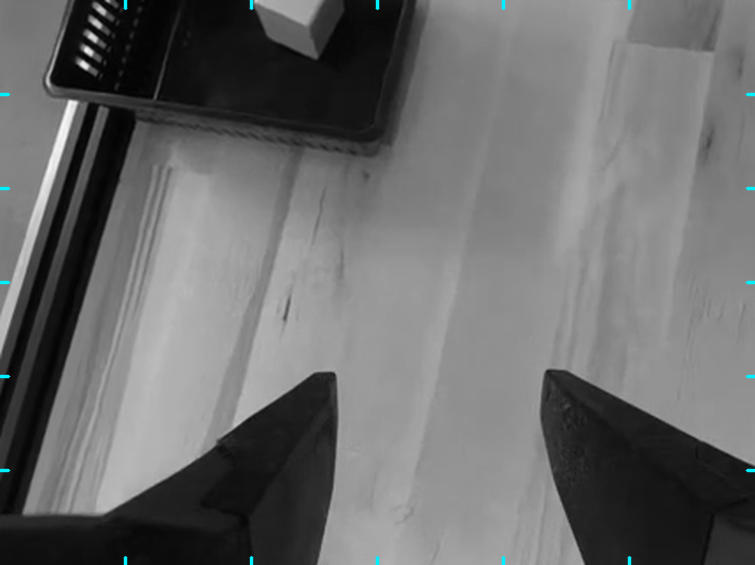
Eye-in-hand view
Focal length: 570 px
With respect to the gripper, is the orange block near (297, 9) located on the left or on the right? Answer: left
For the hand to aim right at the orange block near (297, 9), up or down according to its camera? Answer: up
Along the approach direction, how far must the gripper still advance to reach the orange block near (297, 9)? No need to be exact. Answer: 188 mm
